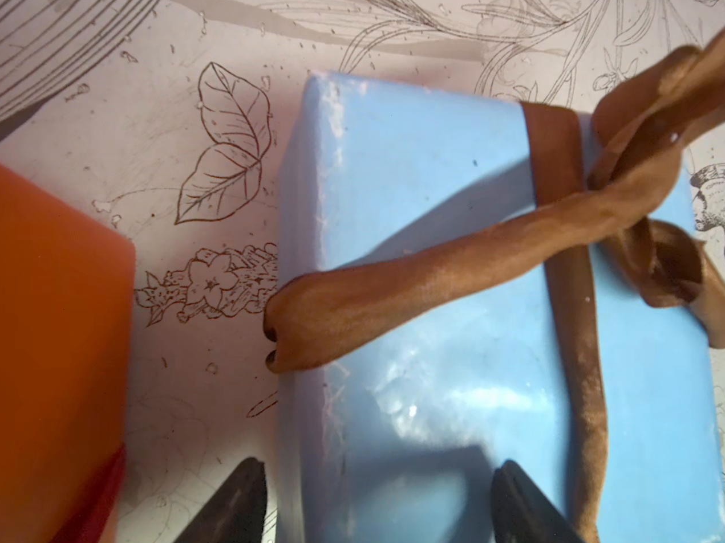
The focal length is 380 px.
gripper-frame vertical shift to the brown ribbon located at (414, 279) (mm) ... 46 up
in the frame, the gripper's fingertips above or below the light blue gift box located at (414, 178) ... below
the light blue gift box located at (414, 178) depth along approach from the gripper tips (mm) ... 35
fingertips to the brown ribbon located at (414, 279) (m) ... 0.049
